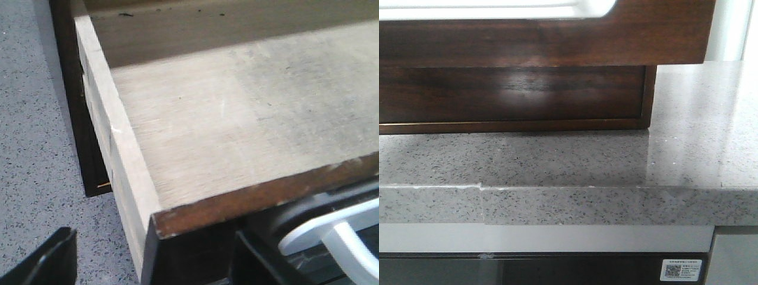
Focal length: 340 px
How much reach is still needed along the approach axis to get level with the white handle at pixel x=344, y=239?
~1.7 cm
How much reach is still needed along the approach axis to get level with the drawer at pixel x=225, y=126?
~13.1 cm
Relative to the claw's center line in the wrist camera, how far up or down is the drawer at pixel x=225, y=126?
0.6 cm up
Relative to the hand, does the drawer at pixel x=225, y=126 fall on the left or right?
right
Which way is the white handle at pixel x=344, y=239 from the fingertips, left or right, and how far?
7.4 cm right
